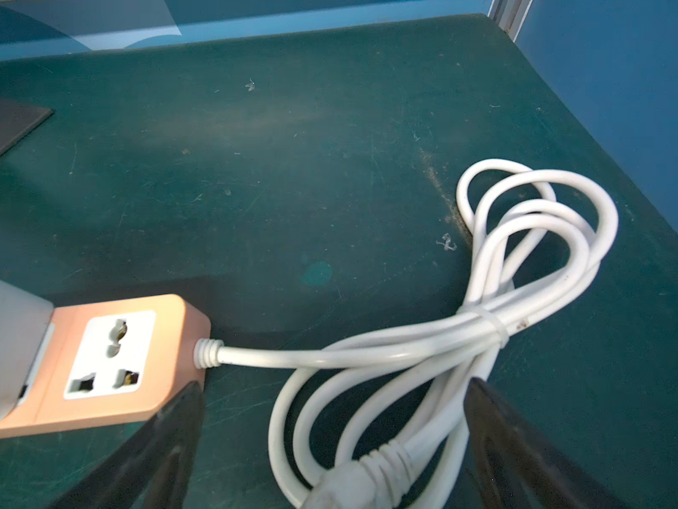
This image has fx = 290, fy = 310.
The spot at pixel (389,362) is at a depth of 0.138 m.
The segment joining the orange power strip at (119,352) and the spot at pixel (297,96) has a length of 0.252 m.
The orange power strip at (119,352) appears at a camera distance of 0.138 m.
